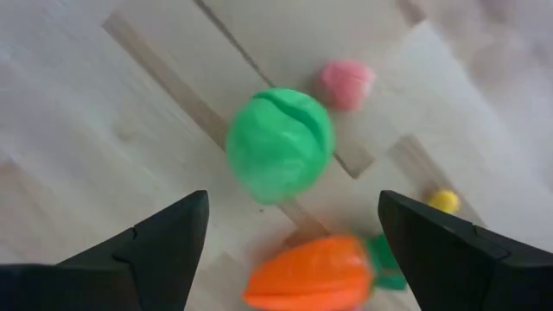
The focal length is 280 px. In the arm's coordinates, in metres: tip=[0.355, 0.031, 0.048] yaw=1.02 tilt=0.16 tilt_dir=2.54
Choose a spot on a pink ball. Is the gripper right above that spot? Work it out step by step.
Pink ball: pixel (345, 84)
Going straight down, the gripper lands at: (300, 191)
Offset right in the image ≈ 0.022 m
Offset up in the image ≈ 0.048 m
Image right, in the arm's axes = (cos(yaw), sin(yaw)) = (cos(1.02), sin(1.02)) = (0.523, 0.852)
Image up, in the arm's axes = (-sin(yaw), cos(yaw)) = (-0.852, 0.523)
Move = offset right * image right + offset up * image up = 0.022 * (0.523, 0.852) + 0.048 * (-0.852, 0.523) = (-0.029, 0.044) m
Target = tip + move = (0.355, 0.031) + (-0.029, 0.044) = (0.326, 0.075) m
Length of the move = sqrt((-0.029)^2 + 0.044^2) = 0.053 m
Lined up (within 0.02 m)? 0.053 >= 0.02, so no
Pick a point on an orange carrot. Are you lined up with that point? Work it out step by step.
Orange carrot: pixel (312, 276)
Going straight down, the gripper lands at: (300, 191)
Offset right in the image ≈ 0.008 m
Offset up in the image ≈ -0.047 m
Image right, in the arm's axes = (cos(yaw), sin(yaw)) = (cos(1.02), sin(1.02)) = (0.523, 0.852)
Image up, in the arm's axes = (-sin(yaw), cos(yaw)) = (-0.852, 0.523)
Move = offset right * image right + offset up * image up = 0.008 * (0.523, 0.852) + (-0.047) * (-0.852, 0.523) = (0.044, -0.018) m
Target = tip + move = (0.355, 0.031) + (0.044, -0.018) = (0.399, 0.013) m
Length of the move = sqrt(0.044^2 + (-0.018)^2) = 0.048 m
Lined up (within 0.02 m)? 0.048 >= 0.02, so no
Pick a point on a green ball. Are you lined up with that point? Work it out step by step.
Green ball: pixel (280, 143)
Going straight down, the gripper lands at: (300, 191)
Offset right in the image ≈ -0.009 m
Offset up in the image ≈ 0.023 m
Image right, in the arm's axes = (cos(yaw), sin(yaw)) = (cos(1.02), sin(1.02)) = (0.523, 0.852)
Image up, in the arm's axes = (-sin(yaw), cos(yaw)) = (-0.852, 0.523)
Move = offset right * image right + offset up * image up = -0.009 * (0.523, 0.852) + 0.023 * (-0.852, 0.523) = (-0.024, 0.004) m
Target = tip + move = (0.355, 0.031) + (-0.024, 0.004) = (0.331, 0.035) m
Length of the move = sqrt((-0.024)^2 + 0.004^2) = 0.024 m
Lined up (within 0.02 m)? 0.024 >= 0.02, so no
